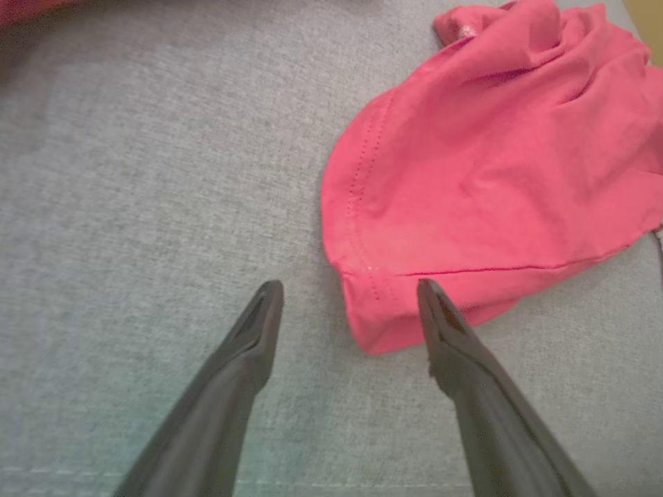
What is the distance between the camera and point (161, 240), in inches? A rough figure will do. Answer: 4
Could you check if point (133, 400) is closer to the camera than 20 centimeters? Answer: Yes.
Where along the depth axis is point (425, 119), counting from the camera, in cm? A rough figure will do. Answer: 16
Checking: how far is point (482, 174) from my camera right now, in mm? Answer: 163
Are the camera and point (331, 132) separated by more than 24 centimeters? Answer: No.
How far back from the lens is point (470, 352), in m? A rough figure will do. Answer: 0.08
